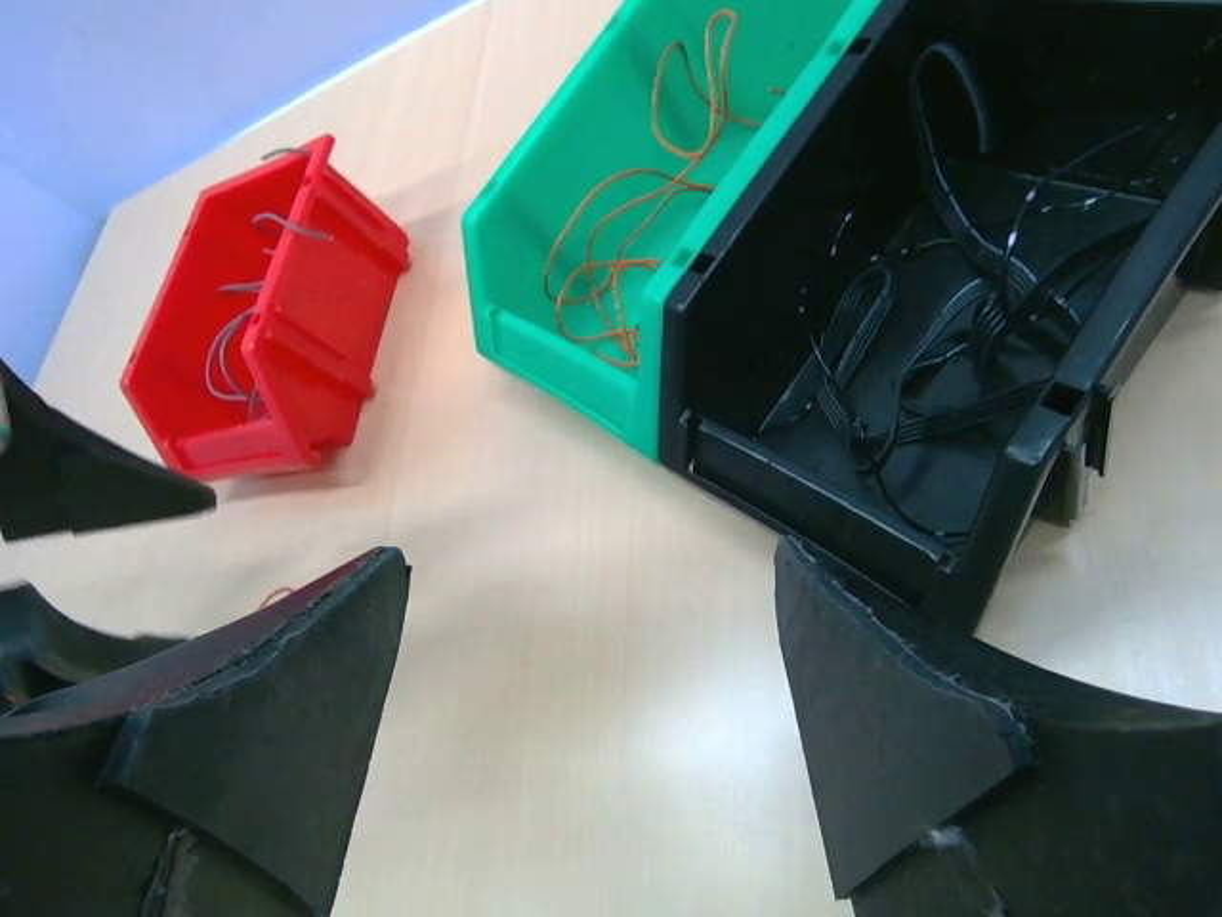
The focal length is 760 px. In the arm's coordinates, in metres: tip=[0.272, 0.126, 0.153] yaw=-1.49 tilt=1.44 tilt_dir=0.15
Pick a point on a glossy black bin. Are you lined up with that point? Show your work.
Glossy black bin: at (1066, 115)
Going straight down, the gripper lands at: (809, 704)
Gap right in the image ≈ 0.128 m
Gap up in the image ≈ 0.163 m
Image right, in the arm's axes = (cos(yaw), sin(yaw)) = (cos(-1.49), sin(-1.49)) = (0.081, -0.997)
Image up, in the arm's axes = (-sin(yaw), cos(yaw)) = (0.997, 0.081)
Move = gap right × image right + gap up × image up = 0.128 × (0.081, -0.997) + 0.163 × (0.997, 0.081) = (0.173, -0.114) m
Target = tip + move = (0.272, 0.126) + (0.173, -0.114) = (0.445, 0.012) m
Length of the move = √(0.173² + (-0.114)²) = 0.207 m
Lined up (within 0.02 m)? 0.207 ≥ 0.02, so no
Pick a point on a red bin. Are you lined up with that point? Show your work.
Red bin: at (298, 258)
Going straight down, the gripper lands at: (809, 704)
Gap right in the image ≈ -0.208 m
Gap up in the image ≈ 0.236 m
Image right, in the arm's axes = (cos(yaw), sin(yaw)) = (cos(-1.49), sin(-1.49)) = (0.081, -0.997)
Image up, in the arm's axes = (-sin(yaw), cos(yaw)) = (0.997, 0.081)
Move = gap right × image right + gap up × image up = -0.208 × (0.081, -0.997) + 0.236 × (0.997, 0.081) = (0.218, 0.226) m
Target = tip + move = (0.272, 0.126) + (0.218, 0.226) = (0.490, 0.352) m
Length of the move = √(0.218² + 0.226²) = 0.314 m
Lined up (within 0.02 m)? 0.314 ≥ 0.02, so no
